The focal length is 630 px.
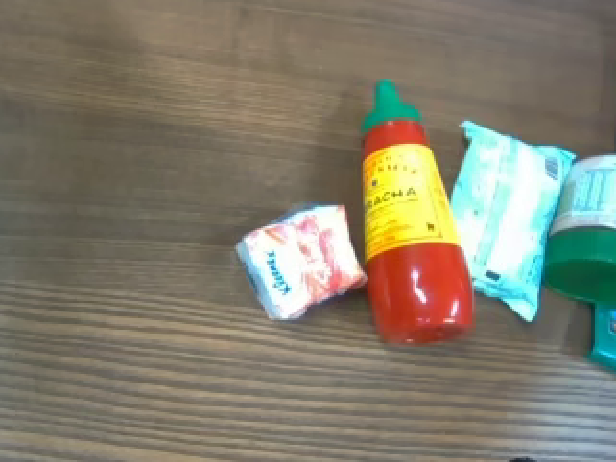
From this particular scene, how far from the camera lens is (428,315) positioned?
37.7 cm

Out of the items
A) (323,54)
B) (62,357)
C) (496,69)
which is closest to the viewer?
(62,357)

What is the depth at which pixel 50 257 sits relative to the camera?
0.361 m

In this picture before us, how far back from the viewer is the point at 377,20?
499mm

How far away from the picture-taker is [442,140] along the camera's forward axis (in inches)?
19.08

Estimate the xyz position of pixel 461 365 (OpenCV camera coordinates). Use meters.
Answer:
(0.101, 0.091, 0.436)

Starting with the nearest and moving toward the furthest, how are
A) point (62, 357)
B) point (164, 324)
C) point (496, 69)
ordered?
1. point (62, 357)
2. point (164, 324)
3. point (496, 69)

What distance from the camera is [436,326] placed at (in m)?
0.378

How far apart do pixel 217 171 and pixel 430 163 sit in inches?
5.41

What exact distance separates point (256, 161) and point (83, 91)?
0.408 ft

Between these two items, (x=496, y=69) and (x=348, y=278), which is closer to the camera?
(x=348, y=278)

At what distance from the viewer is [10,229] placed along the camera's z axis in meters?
0.358

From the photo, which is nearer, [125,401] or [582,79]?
[125,401]

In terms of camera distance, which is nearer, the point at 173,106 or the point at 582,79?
the point at 173,106

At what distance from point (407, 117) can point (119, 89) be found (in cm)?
19.3

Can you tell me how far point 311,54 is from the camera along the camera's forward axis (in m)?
0.470

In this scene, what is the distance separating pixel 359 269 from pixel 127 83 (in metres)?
0.197

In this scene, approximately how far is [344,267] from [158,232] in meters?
0.119

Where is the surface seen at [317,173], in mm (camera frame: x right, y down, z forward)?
(5, -39, 442)

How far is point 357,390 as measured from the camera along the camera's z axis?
0.405m

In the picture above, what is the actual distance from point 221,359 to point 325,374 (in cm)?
6.8

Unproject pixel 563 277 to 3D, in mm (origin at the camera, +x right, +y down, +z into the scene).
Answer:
(173, 33, 463)

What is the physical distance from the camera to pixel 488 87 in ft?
1.685
